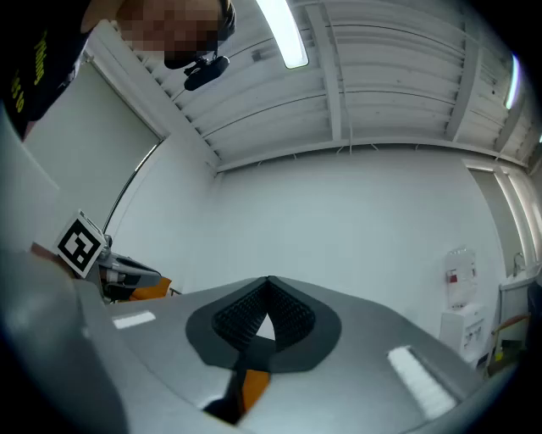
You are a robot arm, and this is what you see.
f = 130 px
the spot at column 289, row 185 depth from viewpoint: 150.4 cm
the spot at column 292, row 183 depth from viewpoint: 149.8 cm
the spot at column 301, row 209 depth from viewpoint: 128.2 cm
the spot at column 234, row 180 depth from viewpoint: 199.3 cm
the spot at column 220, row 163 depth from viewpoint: 206.3 cm
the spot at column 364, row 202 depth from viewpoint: 106.3 cm
